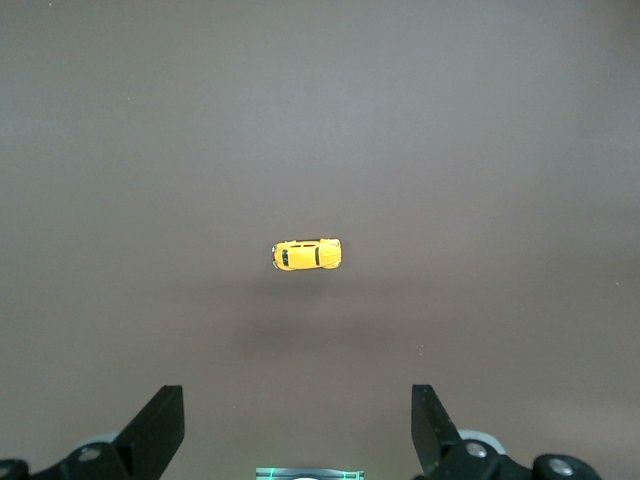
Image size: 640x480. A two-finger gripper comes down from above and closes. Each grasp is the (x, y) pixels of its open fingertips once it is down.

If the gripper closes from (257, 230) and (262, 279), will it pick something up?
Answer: No

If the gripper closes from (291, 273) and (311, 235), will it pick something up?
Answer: Yes

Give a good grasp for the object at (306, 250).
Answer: [[306, 235], [308, 271]]

